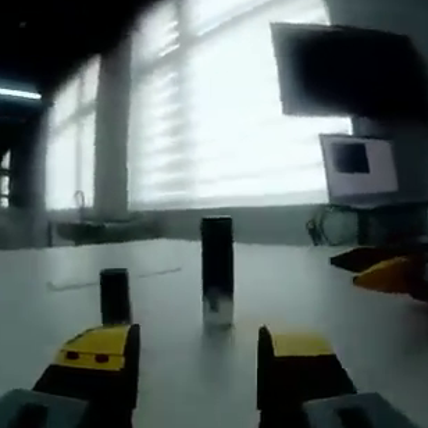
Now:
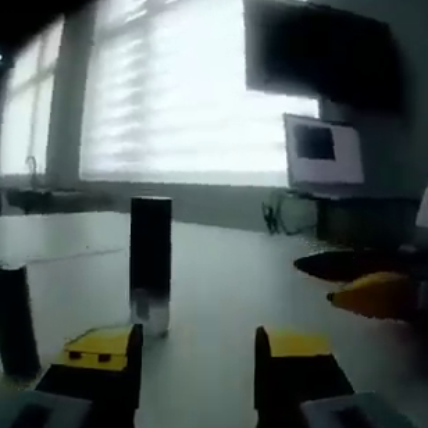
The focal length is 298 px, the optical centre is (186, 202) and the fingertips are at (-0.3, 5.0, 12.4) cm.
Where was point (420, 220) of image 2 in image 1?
out of view
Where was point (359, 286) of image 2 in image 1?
[372, 267]
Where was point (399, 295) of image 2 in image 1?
[411, 274]
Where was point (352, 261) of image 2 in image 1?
[376, 253]
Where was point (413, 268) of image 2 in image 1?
[426, 254]
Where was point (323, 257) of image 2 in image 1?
[353, 254]
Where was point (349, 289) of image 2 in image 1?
[365, 270]
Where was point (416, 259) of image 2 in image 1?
out of view
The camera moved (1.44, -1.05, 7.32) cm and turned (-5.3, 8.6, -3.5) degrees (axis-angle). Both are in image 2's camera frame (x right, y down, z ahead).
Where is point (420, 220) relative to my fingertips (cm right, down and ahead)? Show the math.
In image 1: out of view, so can't triangulate
Depth by eye ≈ 21.7 cm
Right of the camera ≈ 22.2 cm
Down from the camera ≈ 1.7 cm
From the fingertips = (right, down, depth) - fingertips = (22.2, 1.7, 21.7) - (-0.3, 5.0, 12.4) = (22.5, -3.3, 9.3) cm
Between the fingers? no
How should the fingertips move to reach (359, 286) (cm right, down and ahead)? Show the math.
In image 1: (372, 267)
Lens distortion: too large to triangulate
Depth by eye ≈ 15.3 cm
Right of the camera ≈ 10.5 cm
Down from the camera ≈ 5.1 cm
From the fingertips = (right, down, depth) - fingertips = (10.5, 5.1, 15.3) - (-0.3, 5.0, 12.4) = (10.8, 0.1, 2.9) cm
Between the fingers? no
